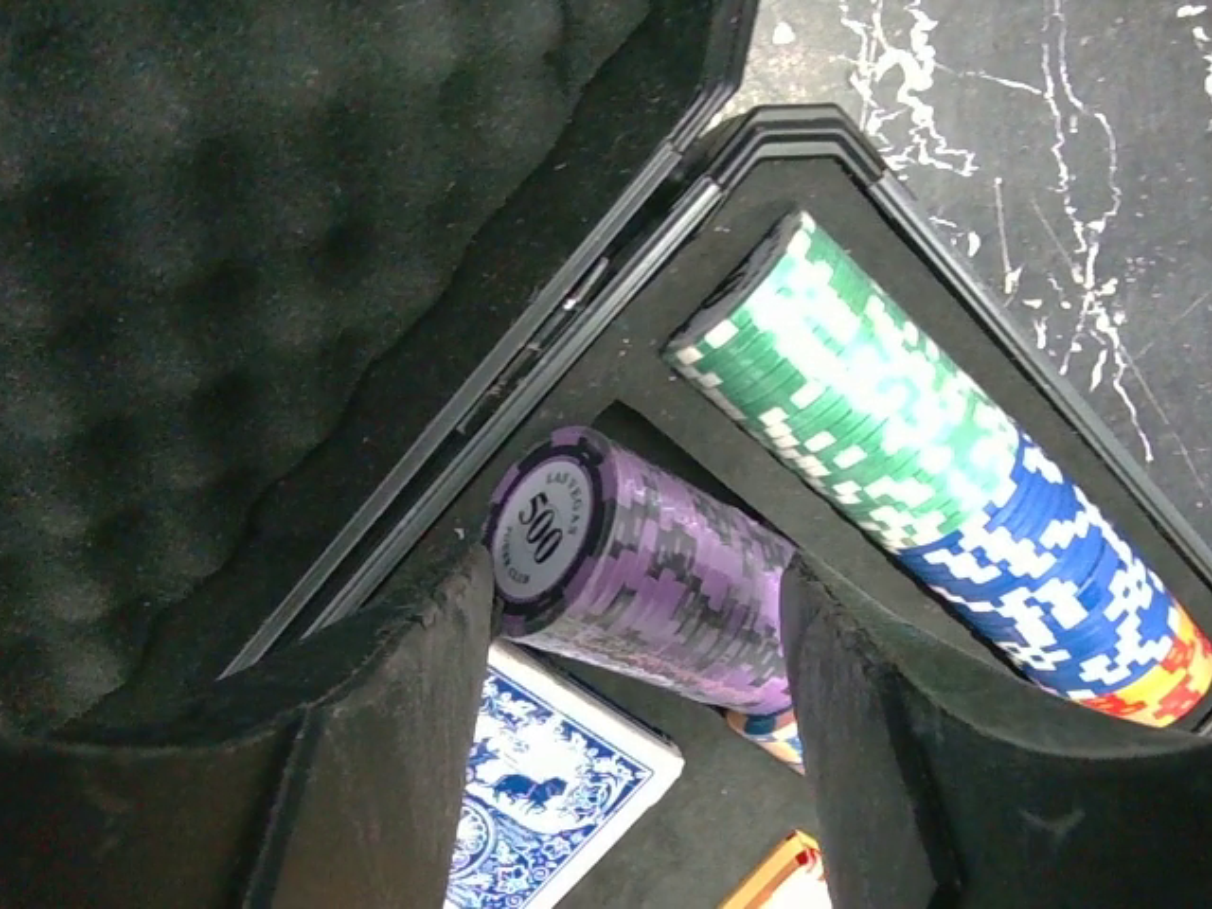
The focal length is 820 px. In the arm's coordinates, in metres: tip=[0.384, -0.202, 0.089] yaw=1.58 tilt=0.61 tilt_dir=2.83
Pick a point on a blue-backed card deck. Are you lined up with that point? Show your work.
Blue-backed card deck: at (570, 771)
Spot straight below the gripper: (635, 559)
Gap right in the picture ≈ -0.012 m
Gap up in the picture ≈ -0.055 m
Picture right, in the arm's axes = (cos(yaw), sin(yaw)) = (cos(1.58), sin(1.58)) = (-0.009, 1.000)
Picture up, in the arm's axes = (-sin(yaw), cos(yaw)) = (-1.000, -0.009)
Move = gap right × picture right + gap up × picture up = -0.012 × (-0.009, 1.000) + (-0.055) × (-1.000, -0.009) = (0.055, -0.012) m
Goal = tip + move = (0.384, -0.202) + (0.055, -0.012) = (0.439, -0.214) m
Length of the move = √(0.055² + (-0.012)²) = 0.056 m
Lined up (within 0.02 m)? 0.056 ≥ 0.02, so no
